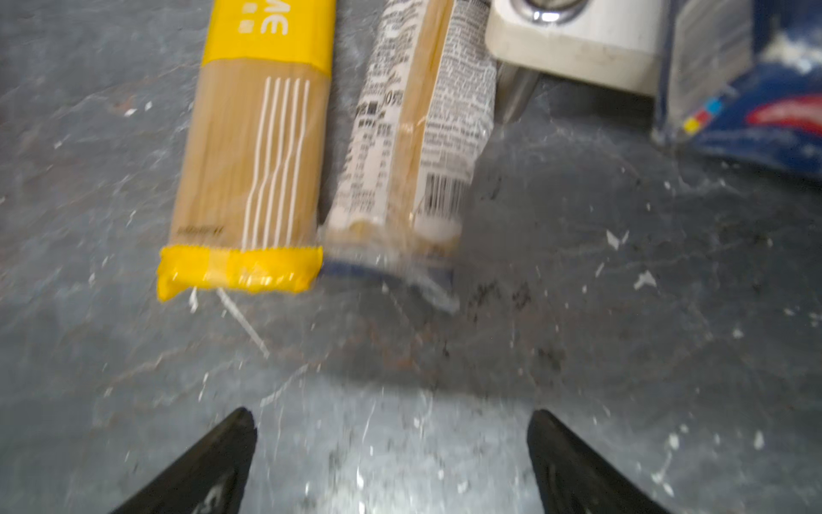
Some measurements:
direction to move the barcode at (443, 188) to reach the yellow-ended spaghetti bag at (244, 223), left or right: left
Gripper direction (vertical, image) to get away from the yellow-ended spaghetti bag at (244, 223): down.
